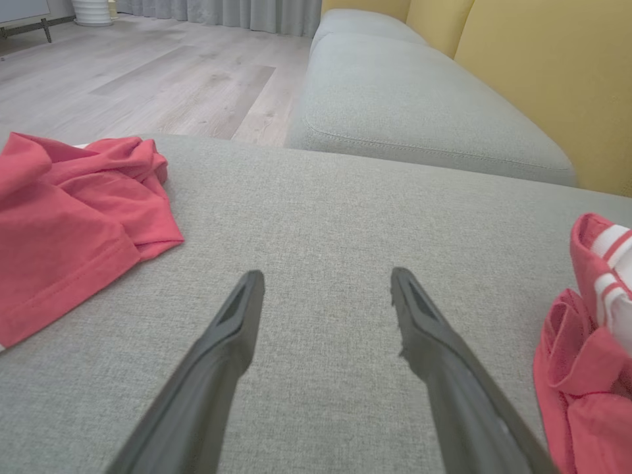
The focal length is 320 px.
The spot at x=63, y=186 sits 20.8 cm from the camera.
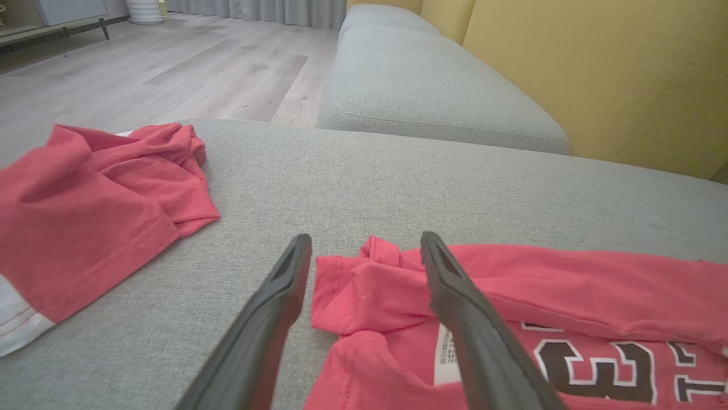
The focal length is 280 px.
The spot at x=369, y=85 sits 61.6 cm from the camera.
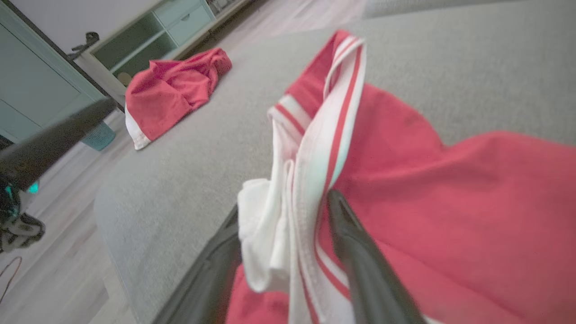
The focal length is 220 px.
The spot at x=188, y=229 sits 20.7 cm from the camera.
